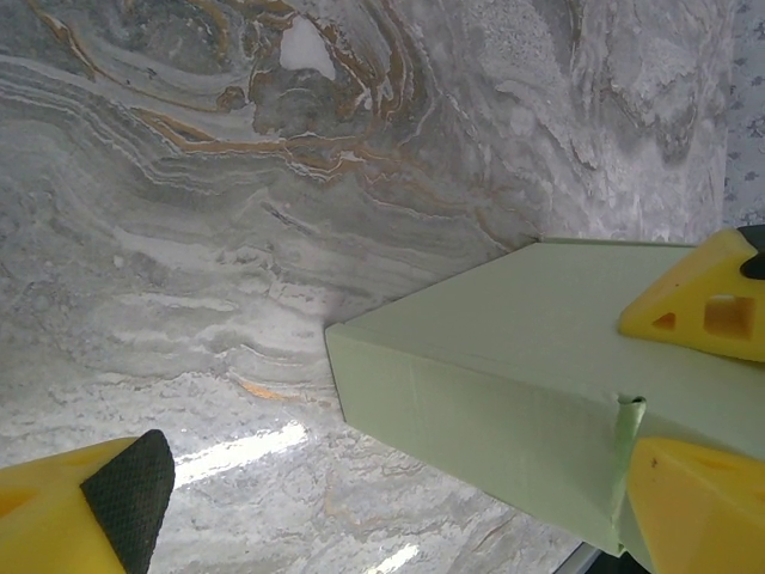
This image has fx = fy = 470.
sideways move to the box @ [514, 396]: 1.2 inches right
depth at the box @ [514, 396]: 4.5 inches
